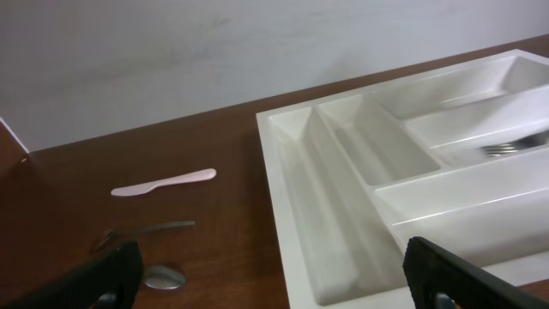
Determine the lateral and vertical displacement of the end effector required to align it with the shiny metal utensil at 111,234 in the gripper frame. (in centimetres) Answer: Left 21.1 centimetres, then down 17.7 centimetres.
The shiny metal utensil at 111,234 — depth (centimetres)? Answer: Approximately 35.7 centimetres.
